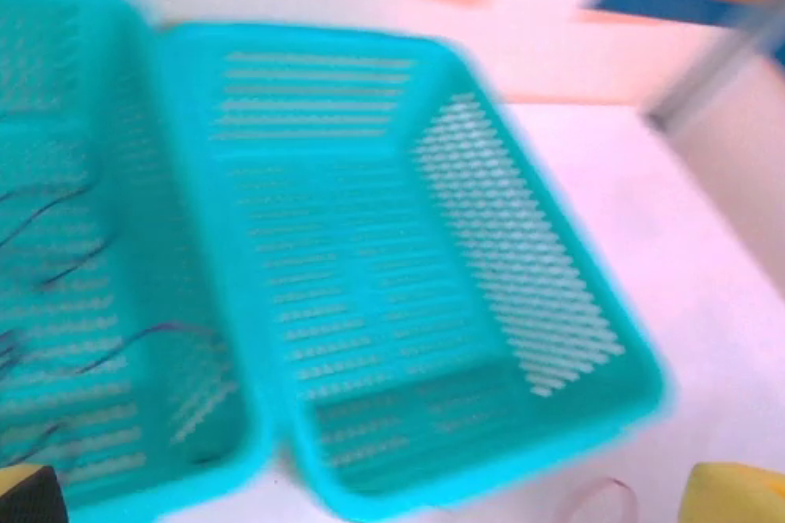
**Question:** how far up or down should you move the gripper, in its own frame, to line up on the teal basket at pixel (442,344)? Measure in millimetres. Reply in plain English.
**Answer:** In the gripper's frame, the vertical correction needed to align with the teal basket at pixel (442,344) is 191 millimeters down.

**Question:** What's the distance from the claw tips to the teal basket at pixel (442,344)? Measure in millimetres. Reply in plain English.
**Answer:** The distance separating the teal basket at pixel (442,344) from the fingertips is 392 millimeters.

